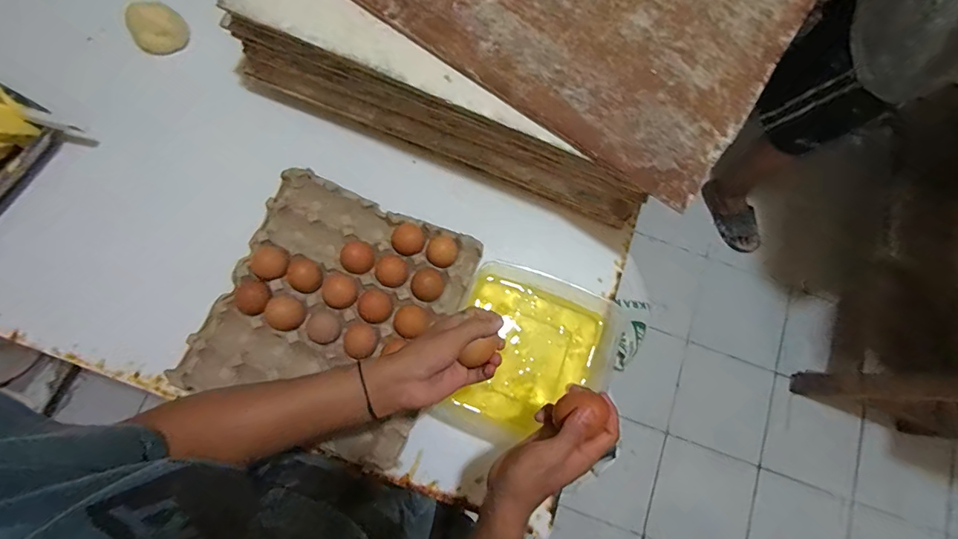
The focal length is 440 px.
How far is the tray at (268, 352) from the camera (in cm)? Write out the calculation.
Edges: (428, 223), (330, 454)
Physical span ~ 33.1 cm
Span in pixels = sqrt((428 - 330)**2 + (454 - 223)**2) = 251 px
Depth = focal length * physical span / span in pixels = 440 * 33.1 / 251 = 58.0 cm
